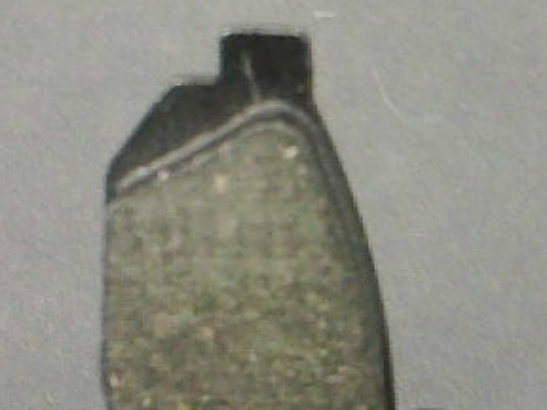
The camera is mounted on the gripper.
How far does the surface at <31, 139> lie from the point of view of this shot? Measure in meters. The camera is 0.414 m from the surface at <31, 139>.
Where along the depth axis is the surface at <37, 395>, counting from the camera? Measure in meters. The depth is 0.373 m.
What is the depth value of the surface at <285, 384>? Measure in meters. The camera is 0.111 m from the surface at <285, 384>.
Which of the two, the surface at <276, 287> or the surface at <320, 33>, is further from the camera? the surface at <320, 33>
camera to the surface at <263, 164> distance pls
Measure in meters. 0.107 m, roughly.
